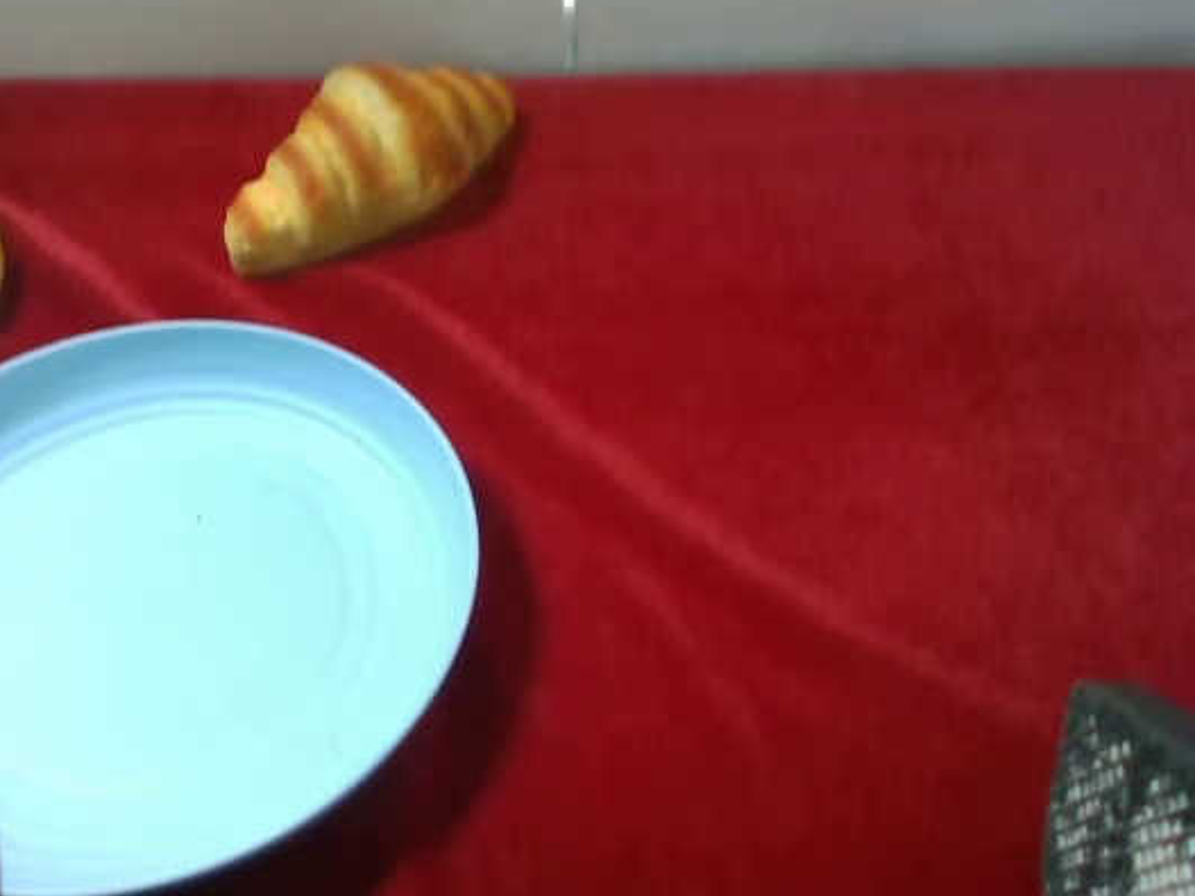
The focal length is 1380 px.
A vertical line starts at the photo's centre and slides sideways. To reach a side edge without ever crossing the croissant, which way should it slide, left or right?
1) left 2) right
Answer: 2
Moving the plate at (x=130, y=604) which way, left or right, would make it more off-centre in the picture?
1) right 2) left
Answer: 2
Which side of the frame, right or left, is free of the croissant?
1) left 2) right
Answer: 2
